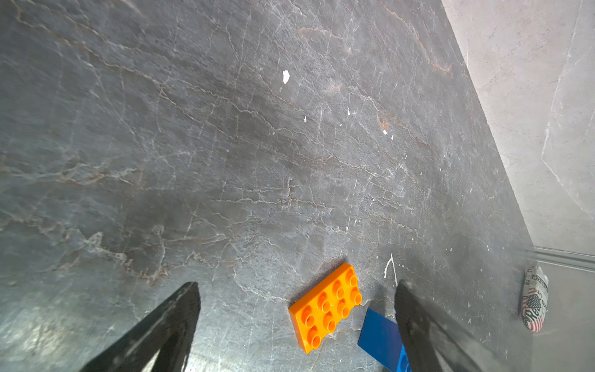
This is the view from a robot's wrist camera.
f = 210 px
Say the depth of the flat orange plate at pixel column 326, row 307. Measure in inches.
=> approx. 6.3 inches
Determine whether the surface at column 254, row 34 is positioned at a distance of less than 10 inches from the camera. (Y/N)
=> Y
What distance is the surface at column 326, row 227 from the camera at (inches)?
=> approx. 7.0 inches
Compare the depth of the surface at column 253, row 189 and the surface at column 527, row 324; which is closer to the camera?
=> the surface at column 253, row 189
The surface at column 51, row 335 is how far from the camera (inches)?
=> approx. 3.5 inches
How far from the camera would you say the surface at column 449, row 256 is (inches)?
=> approx. 12.1 inches
